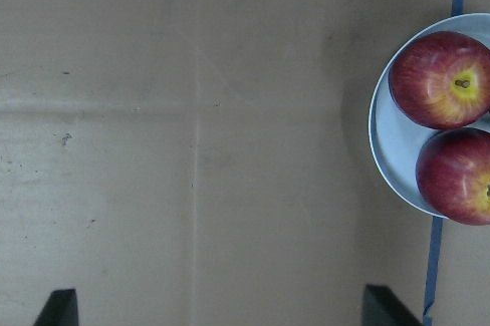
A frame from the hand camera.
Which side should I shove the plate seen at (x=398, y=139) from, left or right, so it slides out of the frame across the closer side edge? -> left
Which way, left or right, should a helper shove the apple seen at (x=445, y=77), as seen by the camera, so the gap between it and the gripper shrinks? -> left
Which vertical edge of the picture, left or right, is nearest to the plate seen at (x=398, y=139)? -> right
